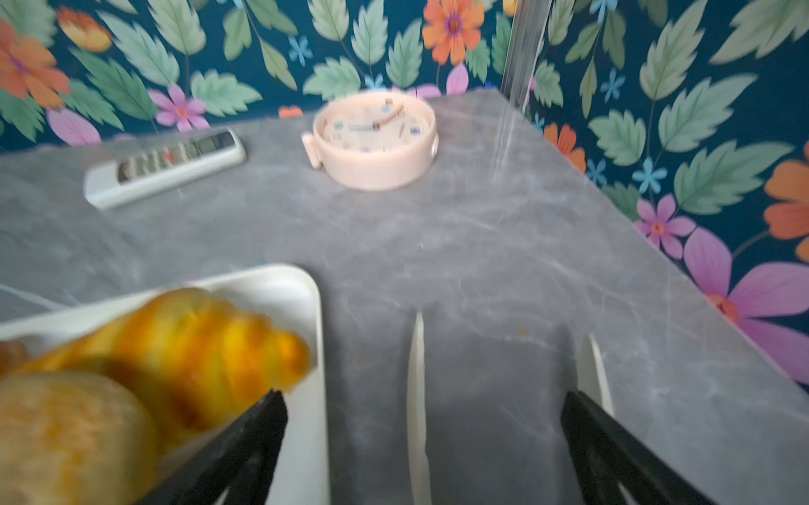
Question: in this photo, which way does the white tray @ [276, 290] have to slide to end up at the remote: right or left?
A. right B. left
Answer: B.

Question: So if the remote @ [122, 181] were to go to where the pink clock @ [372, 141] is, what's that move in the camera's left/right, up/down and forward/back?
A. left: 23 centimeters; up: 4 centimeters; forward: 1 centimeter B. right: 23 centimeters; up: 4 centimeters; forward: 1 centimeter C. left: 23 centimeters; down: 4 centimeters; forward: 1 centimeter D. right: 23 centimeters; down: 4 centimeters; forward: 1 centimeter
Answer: B.

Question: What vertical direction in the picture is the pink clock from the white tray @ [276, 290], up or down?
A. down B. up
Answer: B.

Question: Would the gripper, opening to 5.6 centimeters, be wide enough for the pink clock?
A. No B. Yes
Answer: A.

